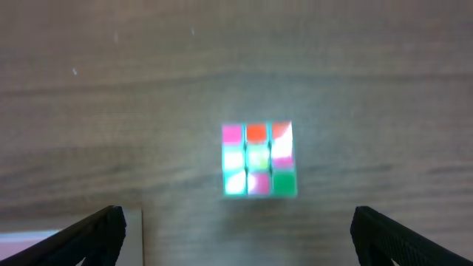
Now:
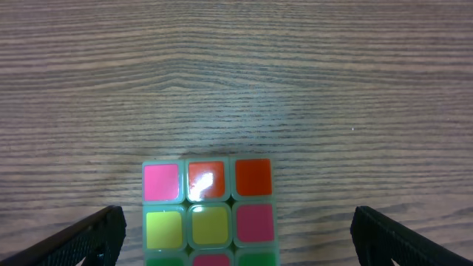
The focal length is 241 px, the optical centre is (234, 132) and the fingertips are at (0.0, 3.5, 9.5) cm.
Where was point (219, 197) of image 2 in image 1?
[263, 142]
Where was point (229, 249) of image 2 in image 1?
[268, 171]
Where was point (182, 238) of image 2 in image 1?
[243, 163]
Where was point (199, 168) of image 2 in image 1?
[252, 127]
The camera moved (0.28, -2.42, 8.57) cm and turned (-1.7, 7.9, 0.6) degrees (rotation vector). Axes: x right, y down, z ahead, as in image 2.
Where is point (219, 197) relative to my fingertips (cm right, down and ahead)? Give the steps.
In image 1: (263, 142)
Lens distortion: small
With the camera's turn undone = (263, 142) rotated by (1.7, -7.9, -0.6) degrees = (230, 135)
Shift in y = 135 - 197 = -62 px
Pixels from centre = 135 - 132 = 3 px
Depth = (focal length * move down - pixels from centre * move ahead) / shift = (241 * (-2.42) - 3 * 8.57) / (-62) = (-583.22 - 25.71) / (-62) = -608.93 / (-62) = 9.8 cm
Right of the camera = (x - centre x) * depth / focal length = (219 - 234) * 9.8 / 241 = -0.6 cm
Down from the camera = (y - centre y) * depth / focal length = (197 - 132) * 9.8 / 241 = 2.6 cm
Offset = (right, down, depth) - fingertips = (-0.6, 2.6, 9.8) - (0.0, 3.5, 9.5) = (-0.6, -0.9, 0.3) cm
Would closing now pinch that exact spot? maybe
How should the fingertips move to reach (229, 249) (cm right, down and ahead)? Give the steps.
In image 1: (268, 171)
Lens distortion: small
With the camera's turn undone = (268, 171) rotated by (1.7, -7.9, -0.6) degrees = (235, 163)
Shift in y = 163 - 249 = -86 px
Pixels from centre = 163 - 132 = 31 px
Depth = (focal length * move down - pixels from centre * move ahead) / shift = (241 * (-2.42) - 31 * 8.57) / (-86) = (-583.22 - 265.67) / (-86) = -848.89 / (-86) = 9.9 cm
Right of the camera = (x - centre x) * depth / focal length = (229 - 234) * 9.9 / 241 = -0.2 cm
Down from the camera = (y - centre y) * depth / focal length = (249 - 132) * 9.9 / 241 = 4.8 cm
Offset = (right, down, depth) - fingertips = (-0.2, 4.8, 9.9) - (0.0, 3.5, 9.5) = (-0.2, 1.3, 0.4) cm
Would closing now pinch that exact spot? maybe
